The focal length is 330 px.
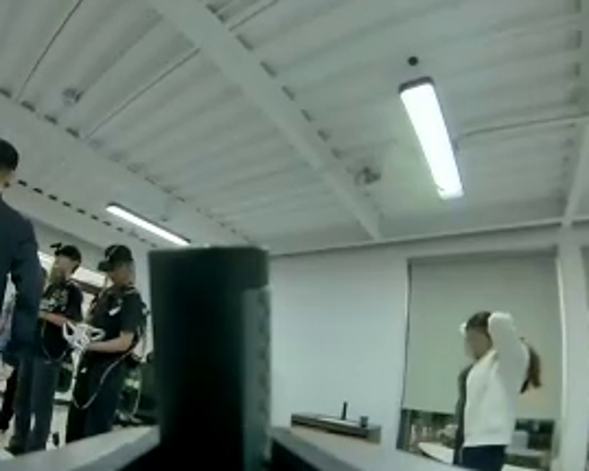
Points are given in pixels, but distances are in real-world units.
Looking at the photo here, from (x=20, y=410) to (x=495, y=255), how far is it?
15.105ft

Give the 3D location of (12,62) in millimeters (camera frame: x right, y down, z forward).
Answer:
(-2022, -1372, 1779)

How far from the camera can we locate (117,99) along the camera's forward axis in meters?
2.241

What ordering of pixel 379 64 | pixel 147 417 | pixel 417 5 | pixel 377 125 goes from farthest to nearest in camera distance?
pixel 147 417
pixel 377 125
pixel 379 64
pixel 417 5

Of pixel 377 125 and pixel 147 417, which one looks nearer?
pixel 377 125

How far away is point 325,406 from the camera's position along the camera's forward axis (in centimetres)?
345.0

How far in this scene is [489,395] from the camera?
143.5cm

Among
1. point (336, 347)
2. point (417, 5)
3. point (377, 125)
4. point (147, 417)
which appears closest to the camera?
point (417, 5)

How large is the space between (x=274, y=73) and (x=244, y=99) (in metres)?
0.332

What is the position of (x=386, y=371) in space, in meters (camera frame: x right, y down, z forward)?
(1.005, 1.405, 3.359)

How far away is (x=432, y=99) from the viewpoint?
1.721 metres

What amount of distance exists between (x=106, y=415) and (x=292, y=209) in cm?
274.4

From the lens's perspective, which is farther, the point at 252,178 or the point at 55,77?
the point at 252,178

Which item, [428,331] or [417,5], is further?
[428,331]

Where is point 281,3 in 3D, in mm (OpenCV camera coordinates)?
(-25, -1230, 1595)

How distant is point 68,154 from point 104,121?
22.04 inches

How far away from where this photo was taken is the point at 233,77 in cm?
180.8

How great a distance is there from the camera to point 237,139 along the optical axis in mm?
2669

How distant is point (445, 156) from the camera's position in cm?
213.0

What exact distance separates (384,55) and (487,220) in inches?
82.76

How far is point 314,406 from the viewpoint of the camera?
137.85 inches

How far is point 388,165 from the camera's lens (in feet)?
9.295

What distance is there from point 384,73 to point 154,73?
150.0 centimetres
